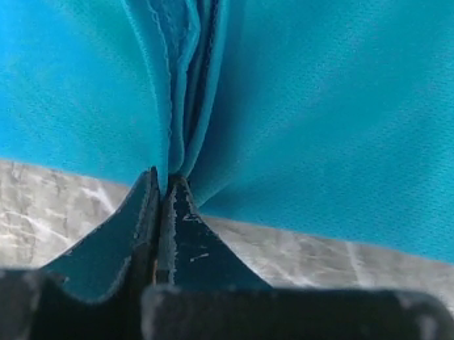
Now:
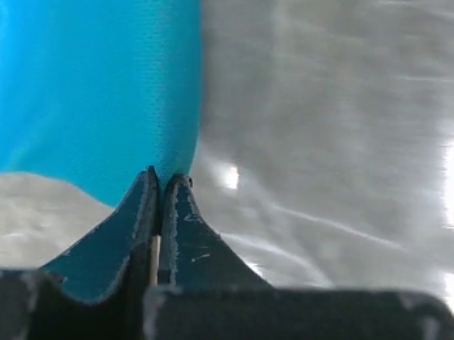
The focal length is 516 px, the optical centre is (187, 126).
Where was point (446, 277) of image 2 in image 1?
out of view
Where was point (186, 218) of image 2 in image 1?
on the gripper
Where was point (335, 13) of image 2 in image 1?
out of view
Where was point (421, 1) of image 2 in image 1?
out of view
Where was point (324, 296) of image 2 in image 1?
on the gripper
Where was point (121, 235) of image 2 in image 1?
on the gripper
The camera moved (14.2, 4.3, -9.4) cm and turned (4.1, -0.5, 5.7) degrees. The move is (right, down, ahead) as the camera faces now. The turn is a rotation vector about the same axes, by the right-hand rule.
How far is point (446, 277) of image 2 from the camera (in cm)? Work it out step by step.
Same point in image 1: out of view, so can't triangulate
Estimated depth ~ 22.4 cm
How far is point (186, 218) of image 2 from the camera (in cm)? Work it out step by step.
Same point in image 1: it moves with the camera, so can't triangulate
Estimated depth ~ 10.7 cm
